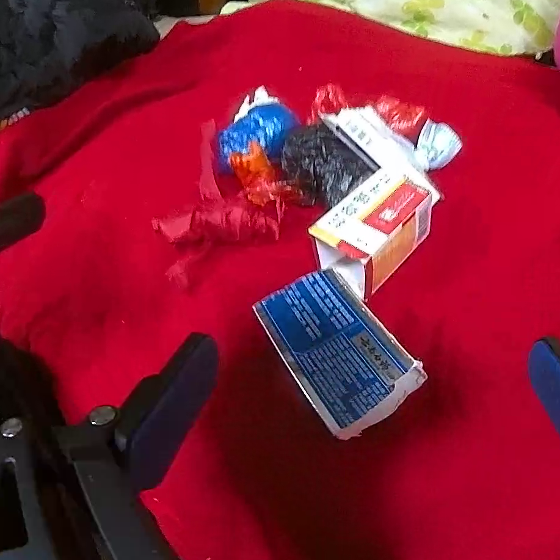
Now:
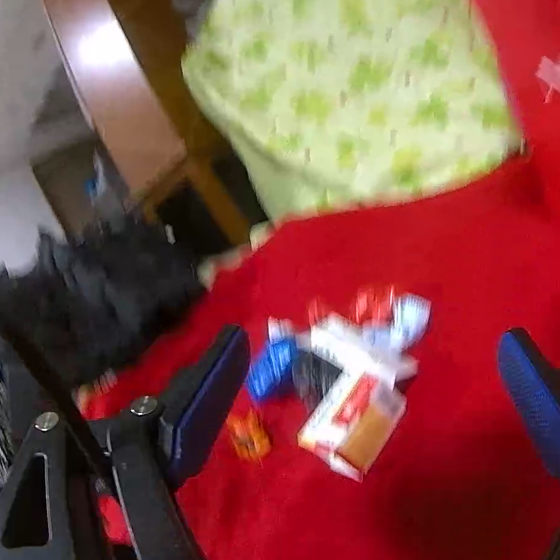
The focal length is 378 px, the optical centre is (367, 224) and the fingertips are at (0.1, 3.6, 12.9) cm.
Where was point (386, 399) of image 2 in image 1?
[424, 219]
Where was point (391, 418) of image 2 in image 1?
[417, 239]
